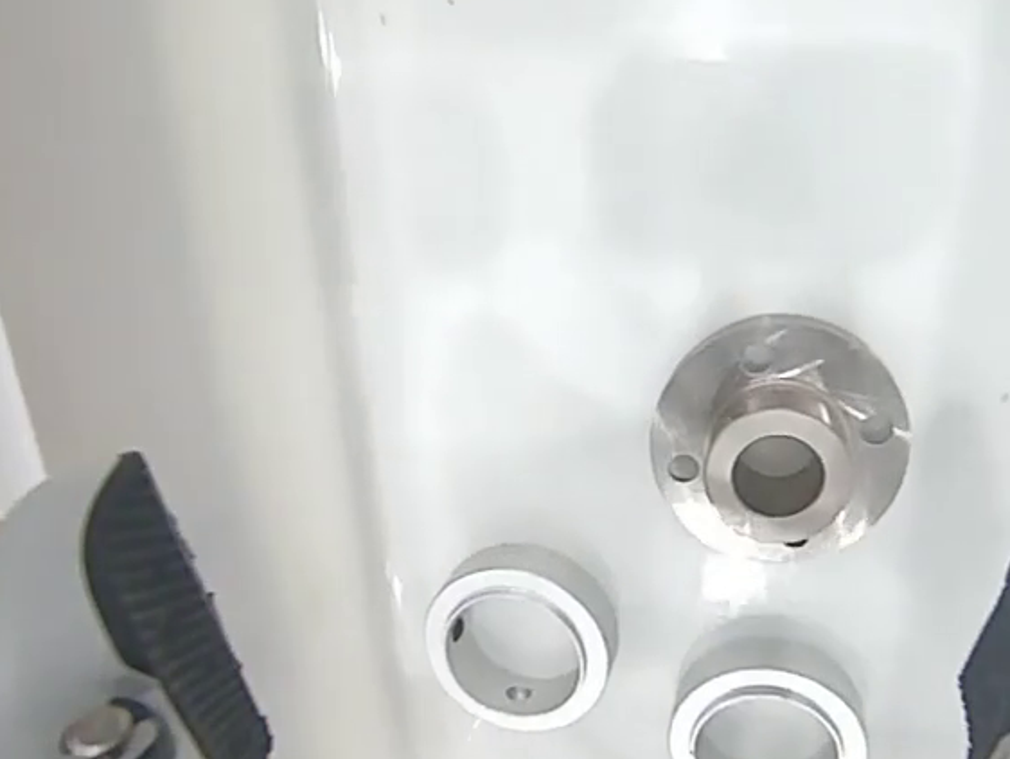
Q: Is the breadth of the flanged metal hub smaller than 4cm?
A: Yes
B: No
A: B
